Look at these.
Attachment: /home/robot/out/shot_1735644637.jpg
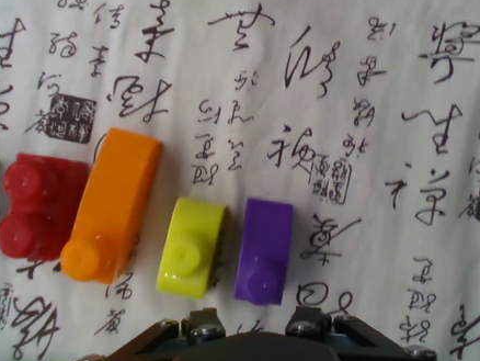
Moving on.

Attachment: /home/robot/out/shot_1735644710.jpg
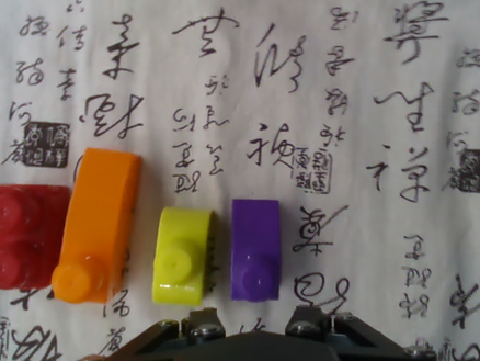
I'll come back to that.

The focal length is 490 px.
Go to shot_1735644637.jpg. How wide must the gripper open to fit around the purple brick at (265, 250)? 0.029 m.
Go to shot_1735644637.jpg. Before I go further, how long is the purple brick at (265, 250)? 0.067 m.
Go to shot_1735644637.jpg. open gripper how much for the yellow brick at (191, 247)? 0.032 m.
